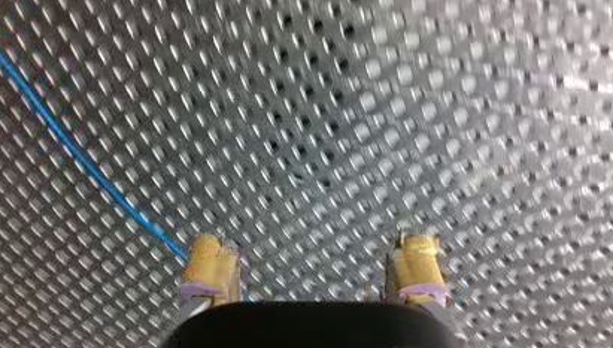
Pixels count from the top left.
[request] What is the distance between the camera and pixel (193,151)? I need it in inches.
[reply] Its depth is about 12.6 inches.
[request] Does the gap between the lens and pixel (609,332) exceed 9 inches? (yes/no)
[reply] Yes.
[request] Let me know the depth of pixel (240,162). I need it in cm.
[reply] Looks like 31.7 centimetres.
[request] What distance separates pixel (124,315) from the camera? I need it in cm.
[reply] 36.8 centimetres.
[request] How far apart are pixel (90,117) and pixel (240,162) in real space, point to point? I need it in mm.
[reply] Estimated: 113 millimetres.
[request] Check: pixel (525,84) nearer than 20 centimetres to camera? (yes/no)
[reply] No.
